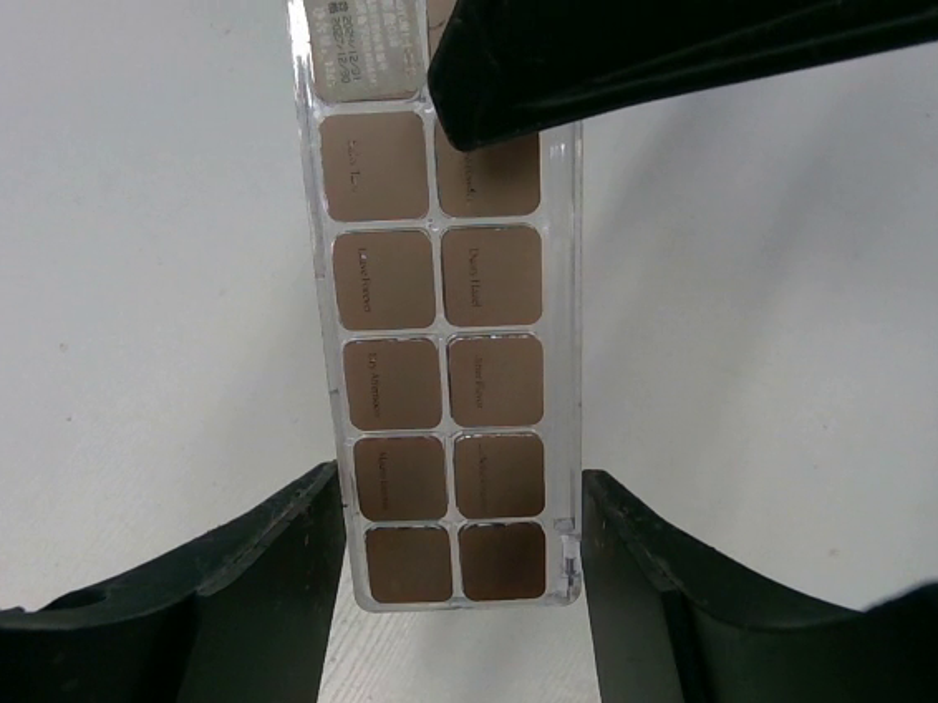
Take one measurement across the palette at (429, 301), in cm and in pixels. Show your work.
Real size ≈ 4.9 cm
Opposite edges: (321, 312), (577, 287)
Size in the image = sqrt((577 - 321)^2 + (312 - 287)^2) = 257 px
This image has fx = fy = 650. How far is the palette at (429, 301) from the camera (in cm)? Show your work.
Depth = focal length * real size / size in the image = 650 * 4.9 / 257 = 12.4 cm
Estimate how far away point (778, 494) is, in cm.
31.9
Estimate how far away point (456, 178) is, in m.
0.115
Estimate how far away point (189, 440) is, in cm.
31.6
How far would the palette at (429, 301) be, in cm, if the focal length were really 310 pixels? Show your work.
Depth = focal length * real size / size in the image = 310 * 4.9 / 257 = 5.9 cm
